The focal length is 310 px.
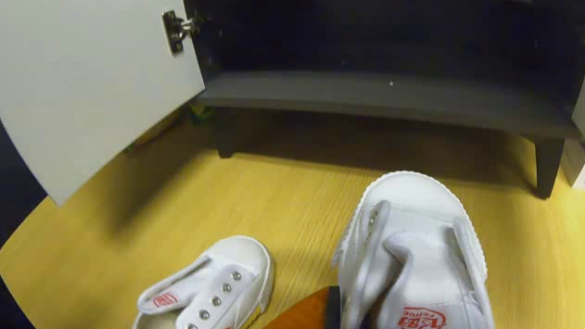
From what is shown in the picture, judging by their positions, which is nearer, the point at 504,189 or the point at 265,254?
the point at 265,254

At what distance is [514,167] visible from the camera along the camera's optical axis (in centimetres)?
33.2

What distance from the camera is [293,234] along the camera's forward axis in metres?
0.323

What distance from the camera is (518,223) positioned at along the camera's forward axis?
0.859ft

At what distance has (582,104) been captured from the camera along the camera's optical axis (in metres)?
0.177

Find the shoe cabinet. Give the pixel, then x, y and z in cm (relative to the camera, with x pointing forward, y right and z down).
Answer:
(387, 95), at (29.5, 10.0, -8.3)

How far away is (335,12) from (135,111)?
0.421 metres

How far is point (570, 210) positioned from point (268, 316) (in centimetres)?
38.8

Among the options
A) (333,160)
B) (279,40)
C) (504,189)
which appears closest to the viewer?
(504,189)

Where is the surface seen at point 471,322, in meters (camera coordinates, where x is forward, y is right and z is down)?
(0.083, 0.065, 0.071)

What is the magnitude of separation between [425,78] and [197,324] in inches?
14.80

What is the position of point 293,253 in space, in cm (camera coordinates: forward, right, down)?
(30.4, -0.1, 10.8)

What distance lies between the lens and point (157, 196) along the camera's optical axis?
0.420 m

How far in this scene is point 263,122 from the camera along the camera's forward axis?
0.535 m

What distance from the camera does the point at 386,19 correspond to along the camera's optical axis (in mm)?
469

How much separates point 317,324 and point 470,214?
272 millimetres

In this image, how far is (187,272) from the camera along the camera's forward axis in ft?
0.762

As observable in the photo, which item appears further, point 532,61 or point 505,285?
point 532,61
